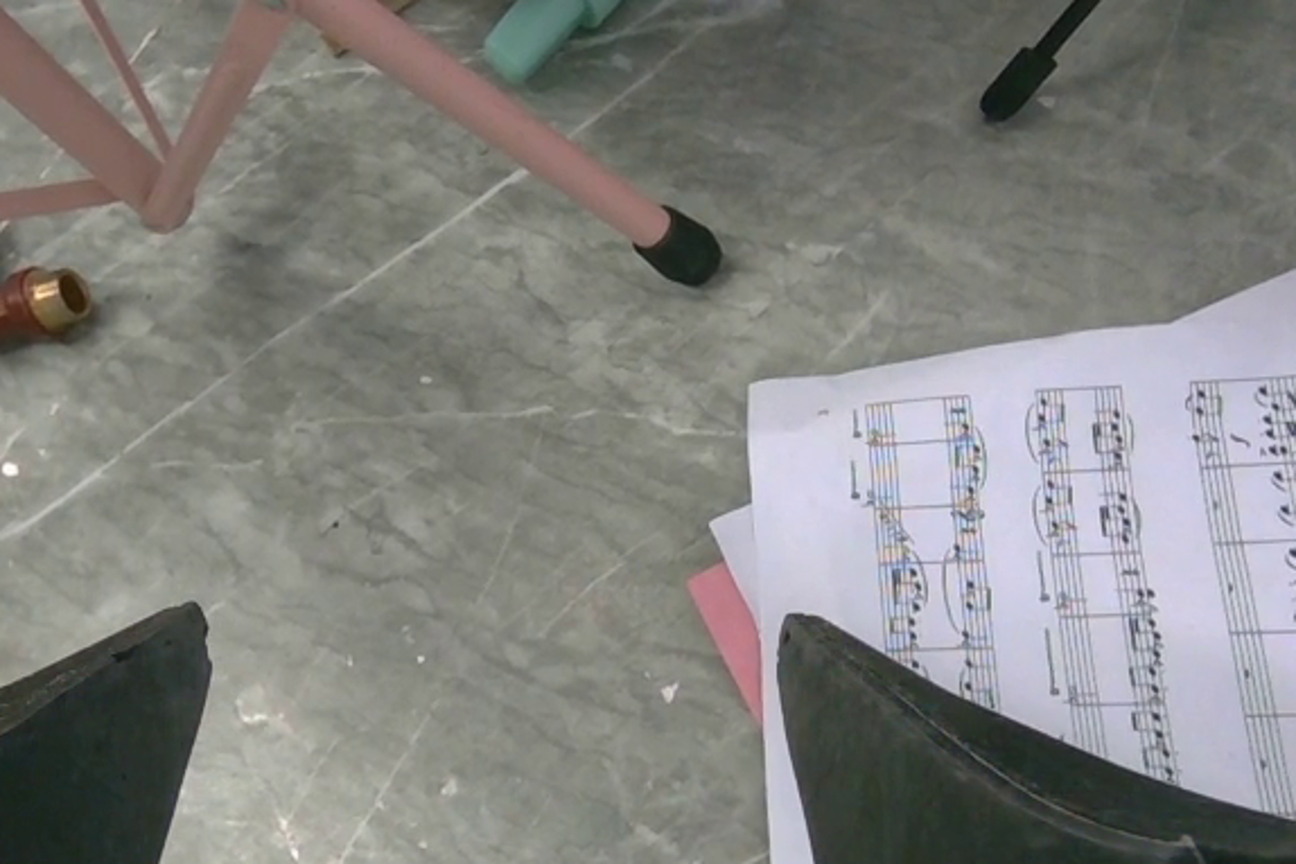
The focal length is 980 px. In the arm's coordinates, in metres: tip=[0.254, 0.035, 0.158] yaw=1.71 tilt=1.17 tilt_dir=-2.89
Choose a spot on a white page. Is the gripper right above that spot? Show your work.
White page: at (1267, 393)
Going straight down, the gripper lands at: (641, 717)
Gap right in the image ≈ 0.177 m
Gap up in the image ≈ 0.083 m
Image right, in the arm's axes = (cos(yaw), sin(yaw)) = (cos(1.71), sin(1.71)) = (-0.139, 0.990)
Image up, in the arm's axes = (-sin(yaw), cos(yaw)) = (-0.990, -0.139)
Move = gap right × image right + gap up × image up = 0.177 × (-0.139, 0.990) + 0.083 × (-0.990, -0.139) = (-0.107, 0.164) m
Target = tip + move = (0.254, 0.035) + (-0.107, 0.164) = (0.147, 0.199) m
Length of the move = √((-0.107)² + 0.164²) = 0.196 m
Lined up (within 0.02 m)? 0.196 ≥ 0.02, so no
